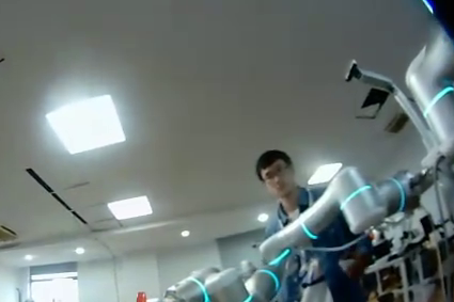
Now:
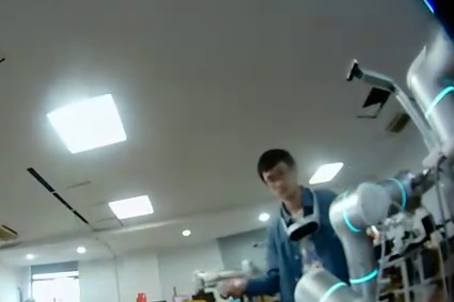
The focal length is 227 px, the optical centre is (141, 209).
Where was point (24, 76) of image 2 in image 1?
[23, 76]
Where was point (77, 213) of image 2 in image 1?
[76, 214]
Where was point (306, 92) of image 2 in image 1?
[304, 92]
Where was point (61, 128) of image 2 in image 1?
[60, 129]
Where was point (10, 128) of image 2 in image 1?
[9, 128]
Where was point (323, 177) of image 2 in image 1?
[321, 178]
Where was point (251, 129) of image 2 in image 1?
[250, 130]
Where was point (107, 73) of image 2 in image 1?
[106, 73]
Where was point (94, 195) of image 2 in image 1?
[93, 196]
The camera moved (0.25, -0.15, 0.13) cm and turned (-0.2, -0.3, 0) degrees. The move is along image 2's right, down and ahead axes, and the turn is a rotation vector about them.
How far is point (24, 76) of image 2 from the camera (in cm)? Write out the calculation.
Same point in image 1: (23, 76)
Lens distortion: too large to triangulate
Depth ≈ 131.2 cm
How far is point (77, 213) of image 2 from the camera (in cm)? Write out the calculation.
Same point in image 1: (76, 214)
Lens distortion: small
Corrected for the turn = (76, 214) rotated by (0.2, 0.3, 0) degrees = (77, 213)
Parallax in x = 77 − 77 = 0 px, too small to triangulate
Depth ≈ 348.4 cm
